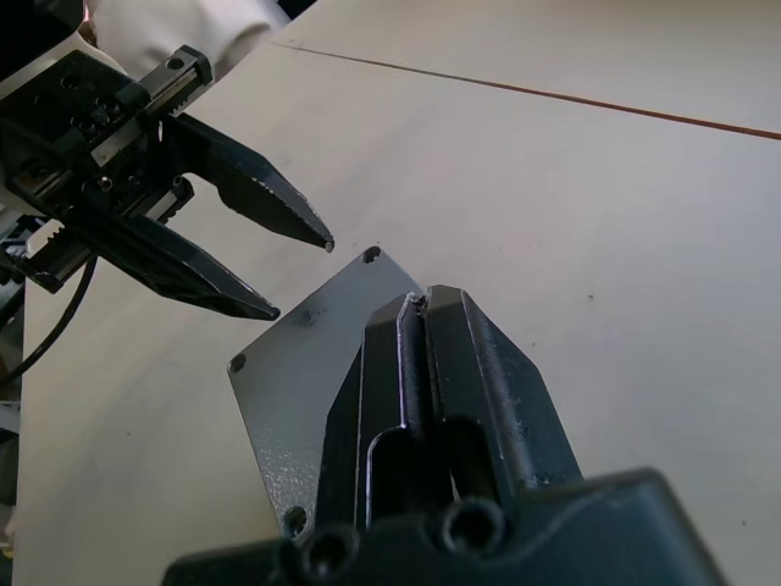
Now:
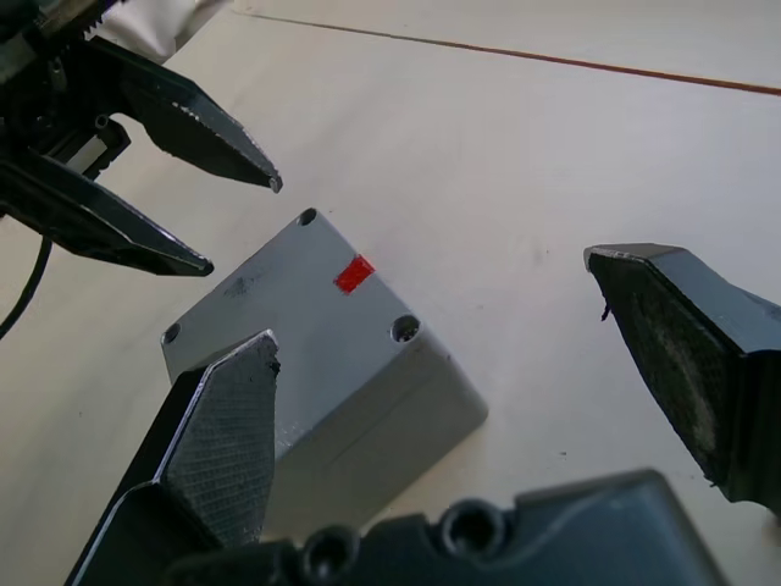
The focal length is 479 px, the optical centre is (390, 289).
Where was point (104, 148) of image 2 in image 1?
[174, 200]
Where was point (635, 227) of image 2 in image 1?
[660, 288]
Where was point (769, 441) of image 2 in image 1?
out of view
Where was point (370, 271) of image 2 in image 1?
moved
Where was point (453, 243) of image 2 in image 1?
[485, 294]
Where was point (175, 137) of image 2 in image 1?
[238, 194]
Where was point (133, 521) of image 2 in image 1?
on the gripper
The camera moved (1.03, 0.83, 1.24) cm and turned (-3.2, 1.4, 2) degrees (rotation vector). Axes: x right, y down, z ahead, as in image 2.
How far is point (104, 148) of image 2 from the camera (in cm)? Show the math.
Match in image 1: (174, 200)
Lens distortion: small
Corrected for the turn = (174, 200) rotated by (3.2, -1.4, -2) degrees = (154, 179)
Parallax in x = 154 - 104 = 50 px
Pixels from centre = 154 - 390 = -236 px
Depth = (focal length * move right - pixels from centre * move ahead) / parallax = (479 * 1.03 - (-236) * 1.24) / 50 = (493.37 - (-292.64)) / 50 = 786.01 / 50 = 15.7 cm
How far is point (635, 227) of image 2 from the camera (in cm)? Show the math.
Match in image 1: (660, 288)
Lens distortion: small
Corrected for the turn = (660, 288) rotated by (3.2, -1.4, -2) degrees = (645, 252)
Parallax in y = 252 - 227 = 25 px
Pixels from centre = 252 - 289 = -37 px
Depth = (focal length * move down - pixels from centre * move ahead) / parallax = (479 * 0.83 - (-37) * 1.24) / 25 = (397.57 - (-45.88)) / 25 = 443.45 / 25 = 17.7 cm
